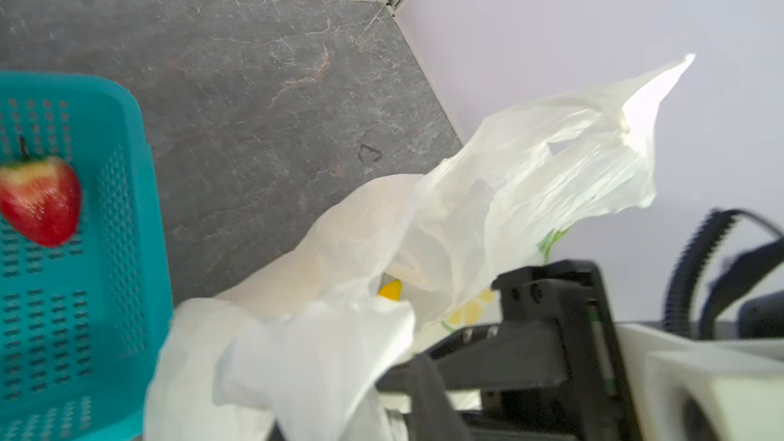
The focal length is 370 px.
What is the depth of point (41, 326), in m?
0.32
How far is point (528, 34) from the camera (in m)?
0.68
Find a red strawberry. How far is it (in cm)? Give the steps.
Pixel: (38, 198)
Opposite edges: (28, 159), (45, 246)
Span in the image = sqrt((45 - 28)^2 + (246 - 159)^2) = 89 px
True span ≈ 7.3 cm
Depth = focal length * true span / span in the image = 370 * 7.3 / 89 = 30.3 cm
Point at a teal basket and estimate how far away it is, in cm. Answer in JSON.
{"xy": [135, 208], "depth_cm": 30.4}
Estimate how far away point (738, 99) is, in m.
0.52
